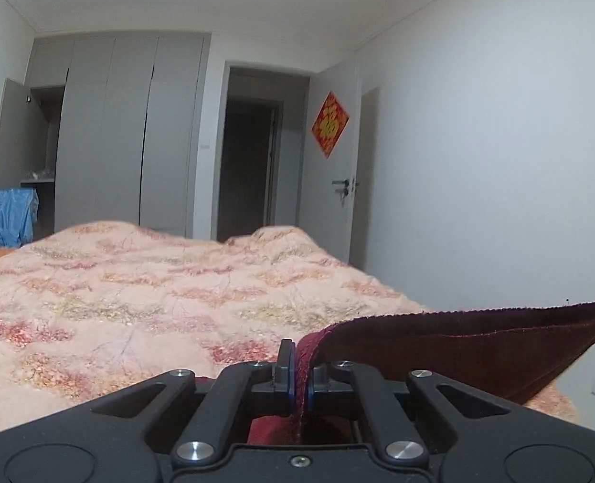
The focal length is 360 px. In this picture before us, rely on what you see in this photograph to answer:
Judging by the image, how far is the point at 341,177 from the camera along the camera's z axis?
2.67 m

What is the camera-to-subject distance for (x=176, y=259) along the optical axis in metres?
1.42

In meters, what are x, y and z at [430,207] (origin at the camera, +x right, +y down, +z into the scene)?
(0.865, -0.226, 2.209)

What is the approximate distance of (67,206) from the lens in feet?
8.61

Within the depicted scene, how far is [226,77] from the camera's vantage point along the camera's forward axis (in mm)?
2913

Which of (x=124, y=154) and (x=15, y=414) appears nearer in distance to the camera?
(x=15, y=414)

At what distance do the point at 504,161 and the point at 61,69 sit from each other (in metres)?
3.48

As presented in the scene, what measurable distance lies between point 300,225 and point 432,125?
1568 millimetres

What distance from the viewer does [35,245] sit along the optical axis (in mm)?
1316

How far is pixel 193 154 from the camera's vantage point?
9.630ft

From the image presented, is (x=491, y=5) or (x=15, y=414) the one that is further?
(x=491, y=5)

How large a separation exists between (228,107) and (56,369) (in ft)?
14.12

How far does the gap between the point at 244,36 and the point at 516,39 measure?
234.1cm

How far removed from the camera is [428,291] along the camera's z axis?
2216 mm

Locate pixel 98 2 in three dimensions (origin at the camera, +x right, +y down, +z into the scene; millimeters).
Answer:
(-1744, -2145, 2258)

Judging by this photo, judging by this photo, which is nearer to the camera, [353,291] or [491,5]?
[353,291]

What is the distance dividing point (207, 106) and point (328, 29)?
1368 mm

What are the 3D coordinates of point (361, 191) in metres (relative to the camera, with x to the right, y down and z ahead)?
(0.556, -0.441, 3.060)

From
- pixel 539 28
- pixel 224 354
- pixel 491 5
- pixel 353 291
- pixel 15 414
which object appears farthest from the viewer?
pixel 491 5

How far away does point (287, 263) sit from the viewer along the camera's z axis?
1.37 m

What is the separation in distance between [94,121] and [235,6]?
1.57 meters

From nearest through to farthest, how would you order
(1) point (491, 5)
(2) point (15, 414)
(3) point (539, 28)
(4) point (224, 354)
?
1. (2) point (15, 414)
2. (4) point (224, 354)
3. (3) point (539, 28)
4. (1) point (491, 5)

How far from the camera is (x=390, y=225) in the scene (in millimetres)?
2649
